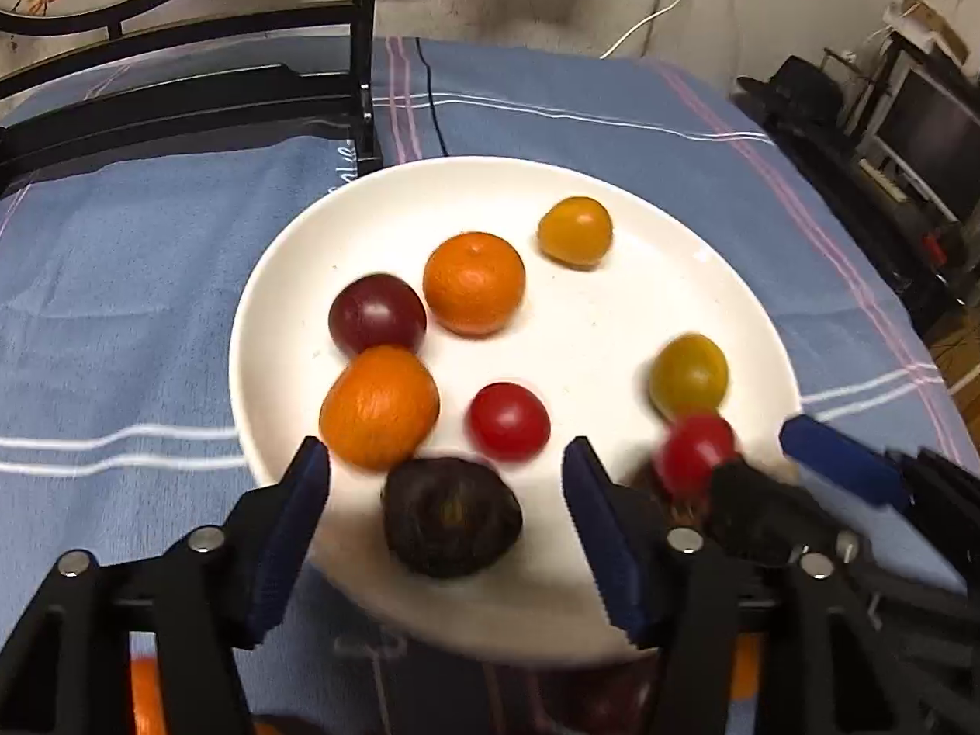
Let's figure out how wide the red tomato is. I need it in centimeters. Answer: 3.0 cm
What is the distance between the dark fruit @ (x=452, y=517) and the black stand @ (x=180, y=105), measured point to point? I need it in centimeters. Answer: 30.9 cm
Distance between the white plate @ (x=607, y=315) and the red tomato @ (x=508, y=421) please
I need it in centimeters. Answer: 10.8 cm
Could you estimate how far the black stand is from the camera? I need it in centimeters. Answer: 26.7 cm
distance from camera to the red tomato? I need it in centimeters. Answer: 15.9 cm
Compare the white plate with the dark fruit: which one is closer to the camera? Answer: the dark fruit
